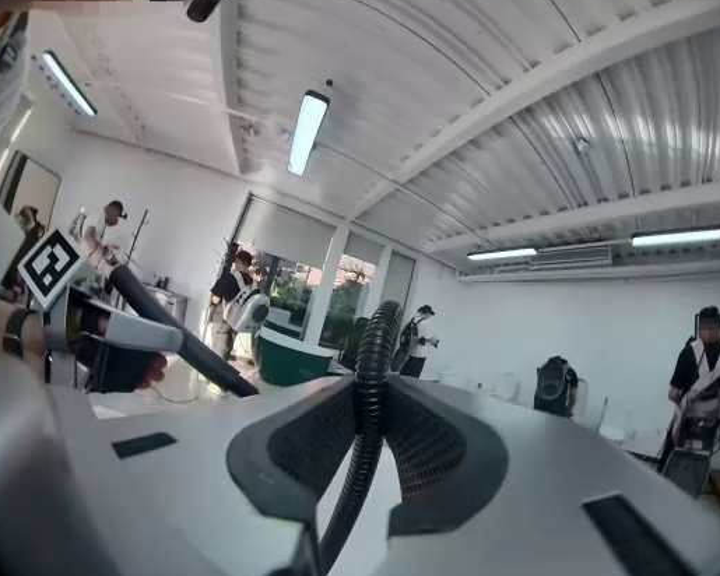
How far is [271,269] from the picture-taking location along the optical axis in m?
3.360

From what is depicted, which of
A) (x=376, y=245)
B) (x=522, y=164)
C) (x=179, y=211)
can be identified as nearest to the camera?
(x=522, y=164)

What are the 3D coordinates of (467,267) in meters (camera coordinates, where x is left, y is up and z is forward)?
(-2.450, 0.442, 4.449)

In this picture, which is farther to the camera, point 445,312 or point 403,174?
point 445,312

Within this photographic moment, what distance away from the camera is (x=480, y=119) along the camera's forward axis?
3.473ft

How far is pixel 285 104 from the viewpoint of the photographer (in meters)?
1.533

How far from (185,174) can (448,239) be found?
452.2cm

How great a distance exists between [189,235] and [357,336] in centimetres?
309.7

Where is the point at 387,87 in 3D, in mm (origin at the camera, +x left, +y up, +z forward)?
(-192, 1503, 1188)

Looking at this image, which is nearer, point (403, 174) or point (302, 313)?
point (403, 174)

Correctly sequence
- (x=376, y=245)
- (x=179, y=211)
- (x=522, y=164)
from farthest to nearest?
(x=376, y=245) → (x=179, y=211) → (x=522, y=164)

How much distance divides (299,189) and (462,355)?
456.0cm

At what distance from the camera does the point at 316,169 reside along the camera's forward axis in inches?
101.40

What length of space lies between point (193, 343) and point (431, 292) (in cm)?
458.4

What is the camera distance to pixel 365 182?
260.9 centimetres

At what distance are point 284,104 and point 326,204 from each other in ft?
6.033

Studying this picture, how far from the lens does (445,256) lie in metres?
4.198

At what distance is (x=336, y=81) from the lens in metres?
1.225

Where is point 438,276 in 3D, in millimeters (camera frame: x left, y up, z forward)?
(-1735, 252, 4489)

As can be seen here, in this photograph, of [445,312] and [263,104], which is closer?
[263,104]

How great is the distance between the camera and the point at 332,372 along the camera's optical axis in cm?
357.6

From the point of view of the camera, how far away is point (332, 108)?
151.5cm

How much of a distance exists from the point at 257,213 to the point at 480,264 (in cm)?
446.2
